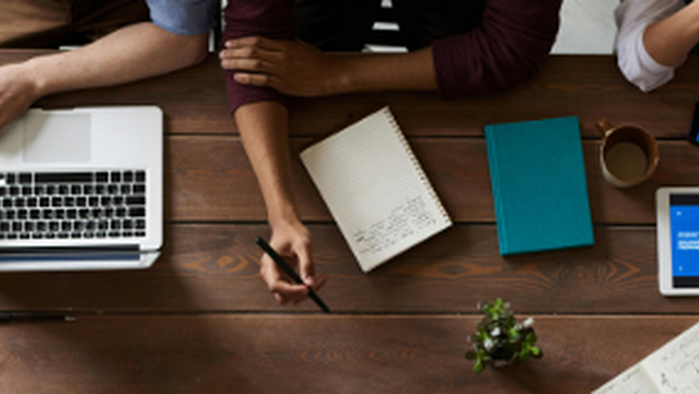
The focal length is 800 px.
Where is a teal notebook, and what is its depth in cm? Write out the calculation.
Pixel: (540, 185)
Endpoints: (530, 121), (547, 249)
Size in pixels = sqrt((547 - 530)^2 + (249 - 121)^2) = 129 px
Actual size ≈ 20.1 cm
Distance = focal length * actual size / size in pixels = 800 * 20.1 / 129 = 124.7 cm
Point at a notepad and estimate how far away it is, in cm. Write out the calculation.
Pixel: (375, 188)
Endpoints: (340, 131), (409, 247)
Size in pixels = sqrt((409 - 340)^2 + (247 - 131)^2) = 135 px
Actual size ≈ 20.8 cm
Distance = focal length * actual size / size in pixels = 800 * 20.8 / 135 = 123.3 cm
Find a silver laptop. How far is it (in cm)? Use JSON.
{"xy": [60, 193], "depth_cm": 120.5}
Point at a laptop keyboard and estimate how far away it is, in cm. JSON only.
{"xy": [55, 205], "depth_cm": 120.4}
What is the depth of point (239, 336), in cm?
121.8
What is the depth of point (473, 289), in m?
1.24
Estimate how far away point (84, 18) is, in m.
1.35
